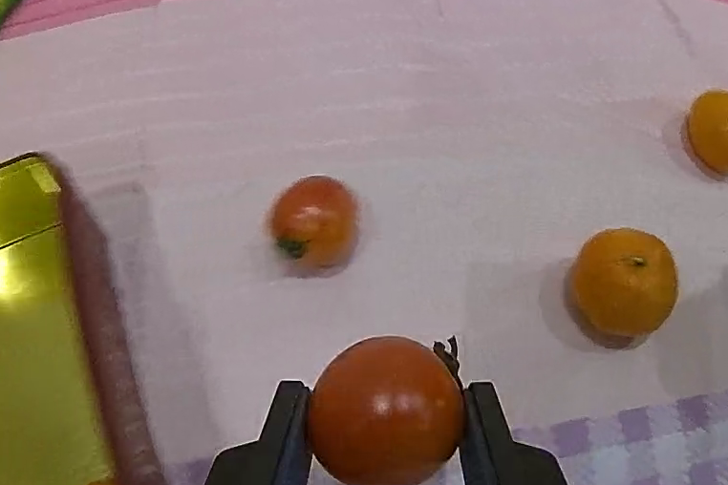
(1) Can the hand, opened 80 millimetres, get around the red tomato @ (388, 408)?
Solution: yes
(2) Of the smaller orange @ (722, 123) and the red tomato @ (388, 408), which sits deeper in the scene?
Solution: the smaller orange
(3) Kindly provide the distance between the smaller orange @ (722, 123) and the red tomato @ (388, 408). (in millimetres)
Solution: 215 millimetres
